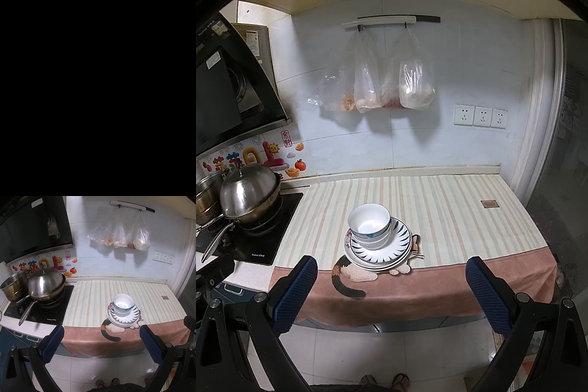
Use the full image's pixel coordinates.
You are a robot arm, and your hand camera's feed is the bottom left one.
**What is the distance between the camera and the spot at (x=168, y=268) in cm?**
roughly 72.5 cm

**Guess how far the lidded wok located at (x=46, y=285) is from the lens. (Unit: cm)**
roughly 50.4 cm

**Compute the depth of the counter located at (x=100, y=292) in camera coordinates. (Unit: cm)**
roughly 73.2 cm

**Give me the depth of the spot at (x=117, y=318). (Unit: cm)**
roughly 51.6 cm

